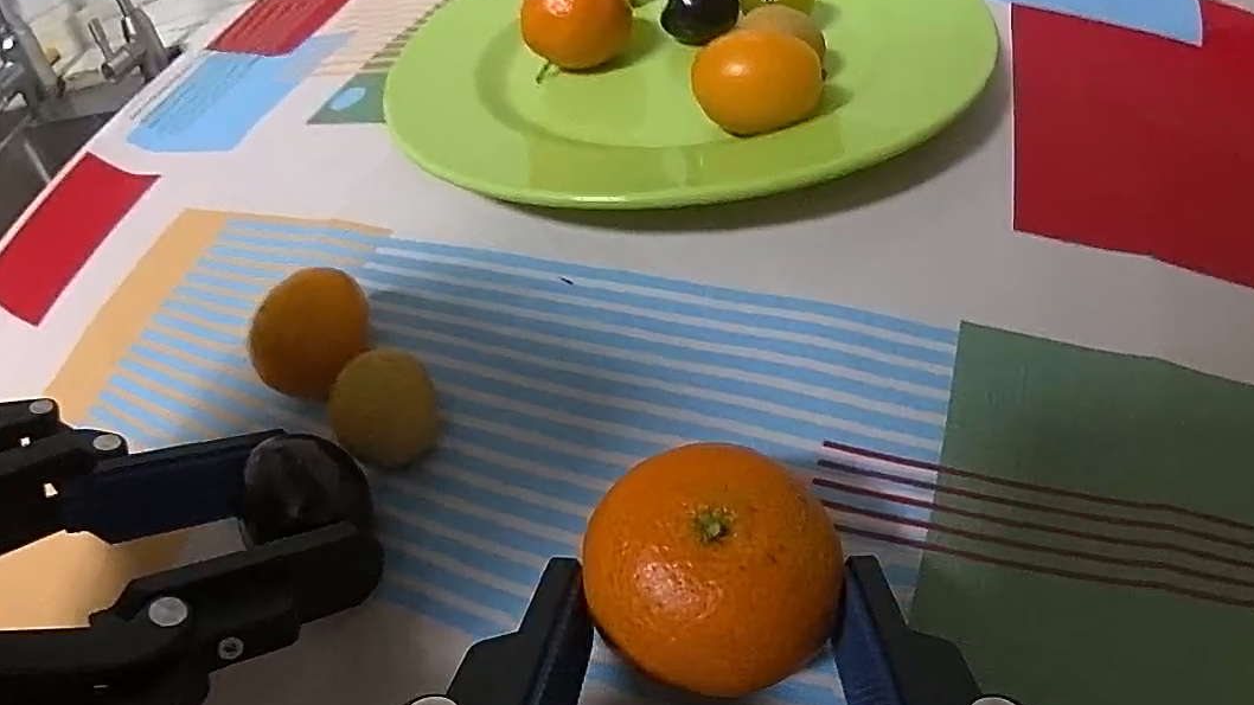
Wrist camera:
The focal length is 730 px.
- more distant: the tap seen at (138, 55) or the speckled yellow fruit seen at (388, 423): The tap.
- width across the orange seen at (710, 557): 4.0 centimeters.
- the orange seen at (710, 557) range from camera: 9.8 centimeters.
